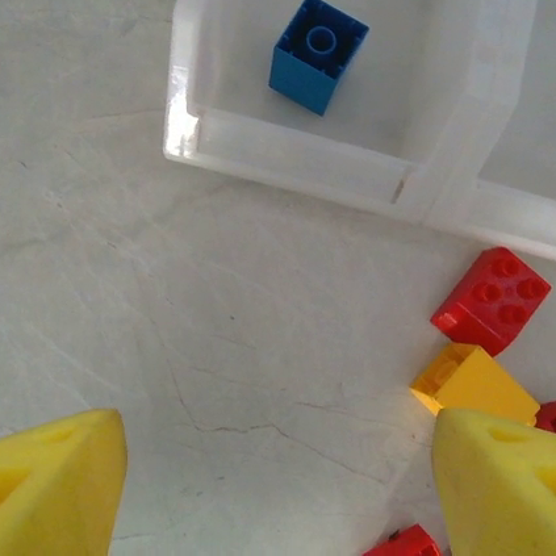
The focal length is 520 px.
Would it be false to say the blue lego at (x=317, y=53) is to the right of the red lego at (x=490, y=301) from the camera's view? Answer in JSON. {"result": "yes"}
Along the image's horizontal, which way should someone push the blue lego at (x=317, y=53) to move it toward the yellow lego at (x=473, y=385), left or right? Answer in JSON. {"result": "right"}
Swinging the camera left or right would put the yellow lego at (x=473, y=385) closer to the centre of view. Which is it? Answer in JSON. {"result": "right"}
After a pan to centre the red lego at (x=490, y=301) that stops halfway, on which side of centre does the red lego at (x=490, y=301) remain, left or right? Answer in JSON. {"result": "right"}
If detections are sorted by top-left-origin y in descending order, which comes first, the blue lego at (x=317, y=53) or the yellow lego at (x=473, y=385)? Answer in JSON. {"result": "the yellow lego"}
